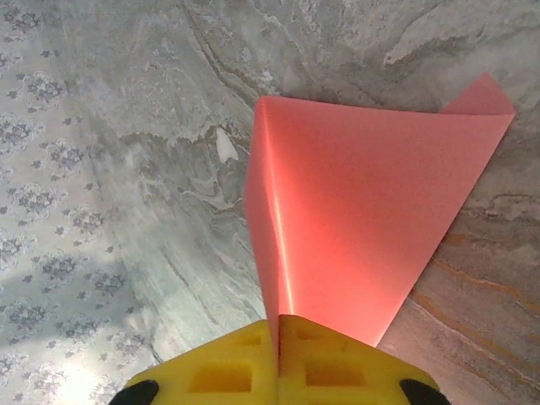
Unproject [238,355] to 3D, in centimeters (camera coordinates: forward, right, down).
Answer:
(7.3, -0.6, 2.8)

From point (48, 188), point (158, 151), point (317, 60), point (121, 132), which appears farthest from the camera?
point (48, 188)

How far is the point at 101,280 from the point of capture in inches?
27.07

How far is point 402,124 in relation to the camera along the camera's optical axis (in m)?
0.098

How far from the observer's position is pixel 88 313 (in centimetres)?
67.8

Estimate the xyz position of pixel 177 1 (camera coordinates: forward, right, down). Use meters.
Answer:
(0.188, -0.045, -0.099)

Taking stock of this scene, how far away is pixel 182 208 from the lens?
28.8 centimetres

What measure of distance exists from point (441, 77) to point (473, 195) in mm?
28

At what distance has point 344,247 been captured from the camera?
12.8cm

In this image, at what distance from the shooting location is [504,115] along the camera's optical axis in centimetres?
7.8

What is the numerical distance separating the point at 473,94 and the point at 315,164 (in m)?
0.052

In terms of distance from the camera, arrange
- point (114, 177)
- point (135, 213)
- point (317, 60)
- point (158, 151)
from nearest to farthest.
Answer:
point (317, 60) < point (158, 151) < point (135, 213) < point (114, 177)

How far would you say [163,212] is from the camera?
33.7 cm

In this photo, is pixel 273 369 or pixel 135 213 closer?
pixel 273 369

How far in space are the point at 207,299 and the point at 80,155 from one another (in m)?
0.483

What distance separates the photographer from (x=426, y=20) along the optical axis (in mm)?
85

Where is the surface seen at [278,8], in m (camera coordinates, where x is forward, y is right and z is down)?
(0.127, 0.003, -0.064)

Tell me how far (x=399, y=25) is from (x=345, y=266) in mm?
75

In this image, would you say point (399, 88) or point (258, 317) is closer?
point (399, 88)

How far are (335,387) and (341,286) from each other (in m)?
0.074

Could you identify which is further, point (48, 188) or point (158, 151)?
point (48, 188)

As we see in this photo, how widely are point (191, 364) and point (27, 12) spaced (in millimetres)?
755

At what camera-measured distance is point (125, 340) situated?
0.707 metres
